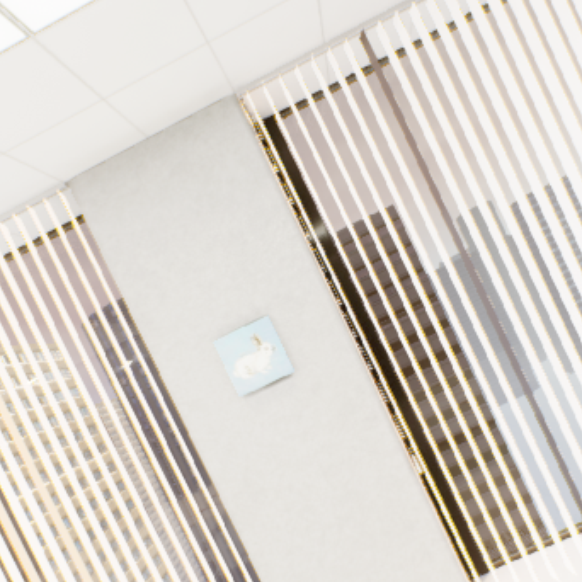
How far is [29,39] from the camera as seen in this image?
1.99 metres

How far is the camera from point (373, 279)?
59.1 meters

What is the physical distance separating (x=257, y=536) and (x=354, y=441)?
0.73 m

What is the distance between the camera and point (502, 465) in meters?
56.0

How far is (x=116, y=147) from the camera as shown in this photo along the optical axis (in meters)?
2.90

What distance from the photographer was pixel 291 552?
2737 millimetres

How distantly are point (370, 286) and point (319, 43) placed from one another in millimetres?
56925

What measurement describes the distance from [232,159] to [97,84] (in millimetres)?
741

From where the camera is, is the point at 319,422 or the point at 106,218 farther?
the point at 106,218

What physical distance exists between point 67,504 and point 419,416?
165 ft

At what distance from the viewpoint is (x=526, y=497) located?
55392 mm

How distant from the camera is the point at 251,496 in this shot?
2784mm

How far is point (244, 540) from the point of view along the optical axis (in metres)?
2.77

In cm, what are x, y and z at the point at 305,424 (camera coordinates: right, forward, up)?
(8, 277, -71)

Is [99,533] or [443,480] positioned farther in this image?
[99,533]

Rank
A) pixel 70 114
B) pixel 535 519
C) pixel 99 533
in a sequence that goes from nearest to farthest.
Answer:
pixel 70 114
pixel 535 519
pixel 99 533

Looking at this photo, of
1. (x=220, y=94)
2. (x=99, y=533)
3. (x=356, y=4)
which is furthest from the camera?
(x=99, y=533)

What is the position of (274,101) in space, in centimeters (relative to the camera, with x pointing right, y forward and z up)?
(-8, 321, 103)

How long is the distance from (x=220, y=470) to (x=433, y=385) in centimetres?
5778

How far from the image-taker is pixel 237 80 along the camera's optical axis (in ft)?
9.26

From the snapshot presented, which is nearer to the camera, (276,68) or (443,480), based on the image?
(276,68)

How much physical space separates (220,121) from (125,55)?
28.1 inches

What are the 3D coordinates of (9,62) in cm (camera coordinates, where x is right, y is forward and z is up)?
(-95, 204, 76)
